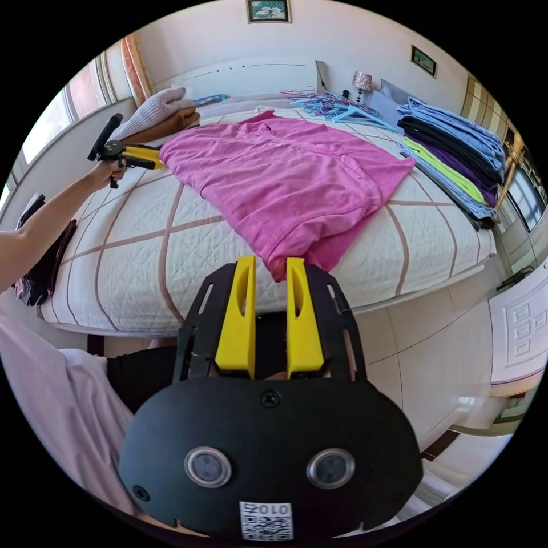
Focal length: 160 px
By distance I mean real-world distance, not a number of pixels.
* **the spot at pixel column 356, row 294 to the spot at pixel column 160, row 329 dist:** 33 cm.
* **the spot at pixel column 376, row 179 depth value:** 24 cm.
* **depth reading for the spot at pixel column 356, row 294:** 22 cm.
* **the spot at pixel column 160, row 329 depth estimate:** 23 cm.
* **the spot at pixel column 371, row 159 z-depth:** 28 cm.
